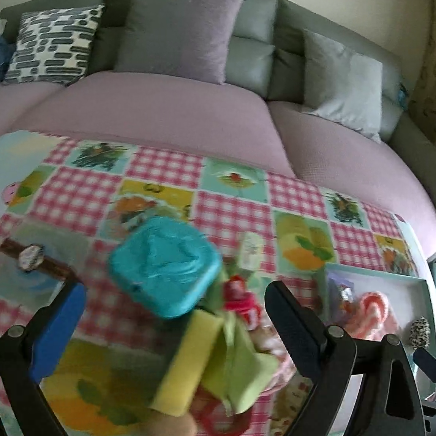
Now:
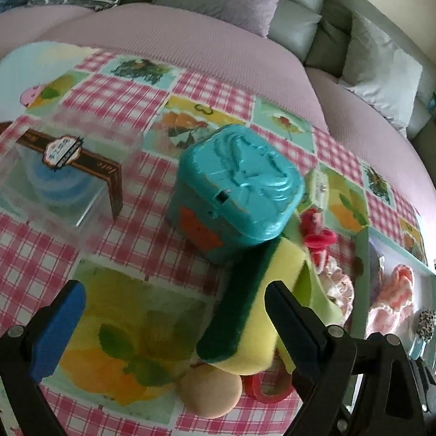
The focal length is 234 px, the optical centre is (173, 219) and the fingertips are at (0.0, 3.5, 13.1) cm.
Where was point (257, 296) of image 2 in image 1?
[177, 359]
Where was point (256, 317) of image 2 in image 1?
[175, 376]
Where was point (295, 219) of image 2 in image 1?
[221, 286]
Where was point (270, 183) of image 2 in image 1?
[177, 269]
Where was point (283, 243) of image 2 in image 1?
[197, 314]
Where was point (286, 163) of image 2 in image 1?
[200, 243]
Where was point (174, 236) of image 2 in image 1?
[127, 309]
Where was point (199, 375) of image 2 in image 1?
[156, 417]
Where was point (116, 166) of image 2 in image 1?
[68, 268]
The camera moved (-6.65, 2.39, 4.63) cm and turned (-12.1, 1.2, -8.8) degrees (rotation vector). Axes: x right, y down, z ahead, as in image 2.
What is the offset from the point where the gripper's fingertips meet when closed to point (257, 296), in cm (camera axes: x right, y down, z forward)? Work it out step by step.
In image 1: (177, 359)
Lens distortion: too large to triangulate
Depth by eye ≈ 12.8 cm
Right of the camera ≈ 5.0 cm
Down from the camera ≈ 4.6 cm
Offset = (right, down, depth) - fingertips = (5.0, 4.6, 12.8) - (0.0, 3.5, 13.1) = (5.0, 1.1, -0.3) cm
Between the fingers? no
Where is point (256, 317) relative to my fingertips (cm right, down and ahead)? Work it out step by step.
In image 1: (175, 376)
Lens distortion: too large to triangulate
Depth by eye ≈ 12.0 cm
Right of the camera ≈ 4.8 cm
Down from the camera ≈ 5.7 cm
Offset = (right, down, depth) - fingertips = (4.8, 5.7, 12.0) - (0.0, 3.5, 13.1) = (4.8, 2.2, -1.1) cm
Between the fingers? maybe
